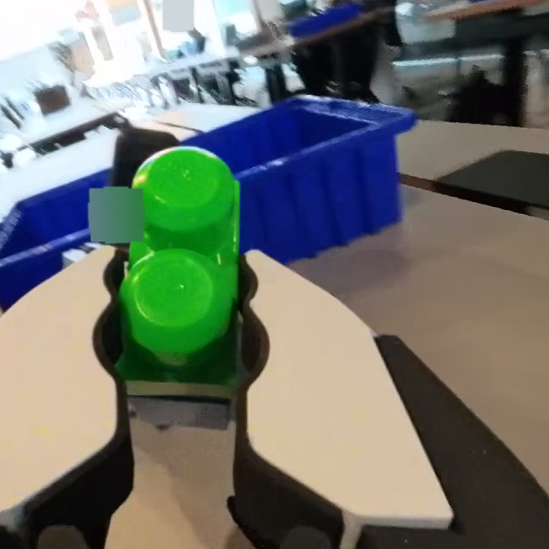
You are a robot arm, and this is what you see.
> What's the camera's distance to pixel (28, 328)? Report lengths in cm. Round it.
Somewhere near 9 centimetres.
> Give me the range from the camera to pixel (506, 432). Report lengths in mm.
The depth is 257 millimetres.
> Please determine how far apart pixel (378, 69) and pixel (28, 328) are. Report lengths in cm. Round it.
Roughly 377 centimetres.
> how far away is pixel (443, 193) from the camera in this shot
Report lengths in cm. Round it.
About 52 centimetres from the camera.
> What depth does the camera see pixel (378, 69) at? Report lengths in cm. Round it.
Pixel (378, 69) sits about 351 centimetres away.
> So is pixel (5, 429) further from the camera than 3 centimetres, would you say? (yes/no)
Yes
